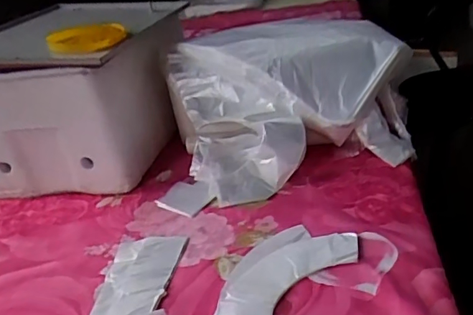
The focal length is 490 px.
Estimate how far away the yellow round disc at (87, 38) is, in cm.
86.4
